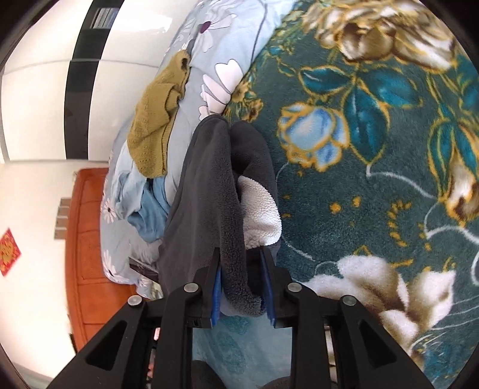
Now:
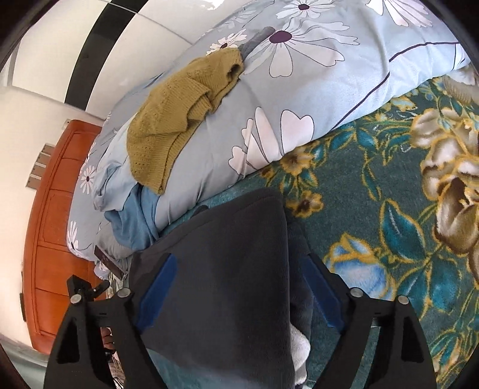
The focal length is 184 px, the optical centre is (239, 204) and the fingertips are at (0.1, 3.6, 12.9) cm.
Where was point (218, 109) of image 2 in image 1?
[185, 93]
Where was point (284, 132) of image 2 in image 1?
[222, 78]
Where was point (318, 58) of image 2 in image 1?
[224, 25]
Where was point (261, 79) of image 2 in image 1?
[200, 57]
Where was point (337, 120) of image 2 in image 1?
[250, 51]
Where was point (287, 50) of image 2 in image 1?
[209, 32]
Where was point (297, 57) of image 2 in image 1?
[214, 32]
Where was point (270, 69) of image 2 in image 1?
[203, 49]
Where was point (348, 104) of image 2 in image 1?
[251, 38]
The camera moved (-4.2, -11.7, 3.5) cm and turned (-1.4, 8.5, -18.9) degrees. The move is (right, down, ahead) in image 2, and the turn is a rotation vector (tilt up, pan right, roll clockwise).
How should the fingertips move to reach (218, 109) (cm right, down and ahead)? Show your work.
Match in image 1: (185, 93)
Lens distortion: too large to triangulate
Estimated depth ≈ 26.4 cm
Right of the camera ≈ -3.4 cm
Down from the camera ≈ -15.3 cm
From the fingertips = (right, down, depth) − fingertips = (-3.4, -15.3, 26.4) − (0.1, 3.6, 12.9) = (-3.5, -18.9, 13.5) cm
Is that point where the fingertips would close? no
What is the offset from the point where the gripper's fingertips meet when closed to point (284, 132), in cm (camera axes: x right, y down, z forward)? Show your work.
Match in image 1: (222, 78)
Lens distortion: too large to triangulate
Estimated depth ≈ 17.8 cm
Right of the camera ≈ 4.8 cm
Down from the camera ≈ -7.6 cm
From the fingertips = (right, down, depth) − fingertips = (4.8, -7.6, 17.8) − (0.1, 3.6, 12.9) = (4.7, -11.2, 4.9) cm
Is that point where the fingertips would close? no
